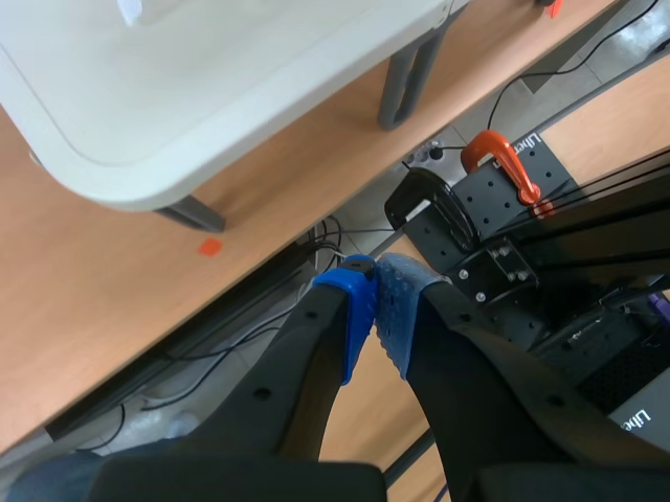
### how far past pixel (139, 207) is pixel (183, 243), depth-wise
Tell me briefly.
208 mm farther.

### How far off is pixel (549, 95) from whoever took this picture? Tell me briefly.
Roughly 1213 mm from the viewpoint.

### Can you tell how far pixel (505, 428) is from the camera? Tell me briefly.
Close to 71 mm.

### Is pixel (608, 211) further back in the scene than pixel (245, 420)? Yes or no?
yes

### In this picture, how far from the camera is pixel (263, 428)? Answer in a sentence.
It's roughly 63 mm from the lens.

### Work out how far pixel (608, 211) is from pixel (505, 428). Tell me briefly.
Somewhere around 243 mm.

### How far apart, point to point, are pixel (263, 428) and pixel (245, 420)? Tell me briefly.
Looks like 3 mm.

